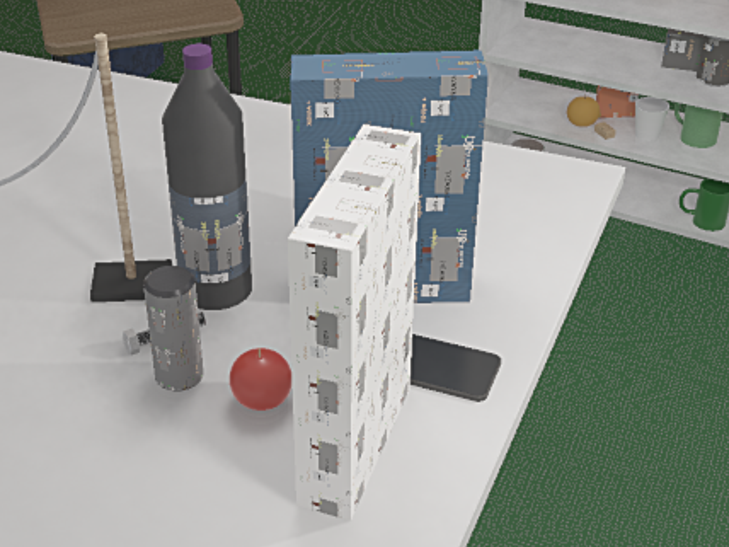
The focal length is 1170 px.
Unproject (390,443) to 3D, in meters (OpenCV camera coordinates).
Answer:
(0.026, 0.171, 1.188)

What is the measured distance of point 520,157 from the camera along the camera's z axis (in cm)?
164.0

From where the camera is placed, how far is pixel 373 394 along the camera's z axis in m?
1.094

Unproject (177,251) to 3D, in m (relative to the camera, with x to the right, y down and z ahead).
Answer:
(-0.213, -0.025, 1.332)

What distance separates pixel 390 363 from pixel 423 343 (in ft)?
0.553

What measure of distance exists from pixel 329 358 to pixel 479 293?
431 millimetres

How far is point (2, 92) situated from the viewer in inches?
70.80

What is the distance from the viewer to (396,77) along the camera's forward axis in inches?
47.30

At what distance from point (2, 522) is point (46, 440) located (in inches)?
4.44

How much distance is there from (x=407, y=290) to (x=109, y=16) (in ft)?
5.381

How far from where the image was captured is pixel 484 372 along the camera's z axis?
1.266 meters

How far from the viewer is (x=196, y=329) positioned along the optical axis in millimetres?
1212

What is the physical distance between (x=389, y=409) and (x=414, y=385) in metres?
0.090

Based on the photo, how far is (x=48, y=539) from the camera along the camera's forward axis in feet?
3.526

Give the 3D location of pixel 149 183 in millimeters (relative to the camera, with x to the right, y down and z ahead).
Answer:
(-294, -124, 1583)

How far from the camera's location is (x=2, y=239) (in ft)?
4.826

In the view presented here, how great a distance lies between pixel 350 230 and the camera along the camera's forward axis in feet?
3.093
